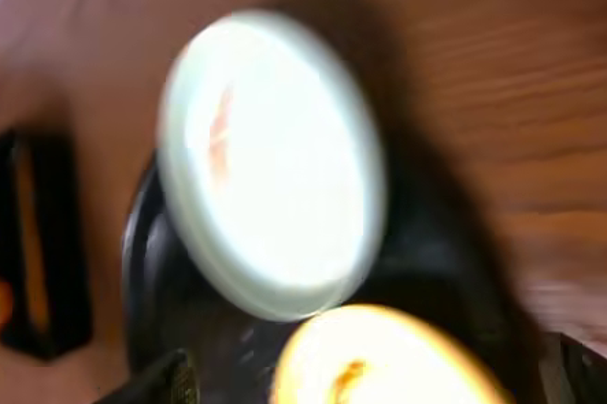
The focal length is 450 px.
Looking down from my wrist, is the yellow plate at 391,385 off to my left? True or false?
false
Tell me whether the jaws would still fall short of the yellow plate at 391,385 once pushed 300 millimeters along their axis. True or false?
false
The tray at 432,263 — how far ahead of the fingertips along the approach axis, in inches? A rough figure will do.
5 inches from the fingertips.
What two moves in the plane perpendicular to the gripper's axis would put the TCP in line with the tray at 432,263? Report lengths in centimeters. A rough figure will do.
Aligning the claw with the tray at 432,263 in the gripper's frame takes 4 centimeters right and 5 centimeters down.
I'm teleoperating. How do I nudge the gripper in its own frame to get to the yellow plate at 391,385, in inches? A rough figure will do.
You'd move 1 inch right, 5 inches down and 5 inches forward.
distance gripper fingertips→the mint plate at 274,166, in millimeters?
The mint plate at 274,166 is 207 millimeters away.
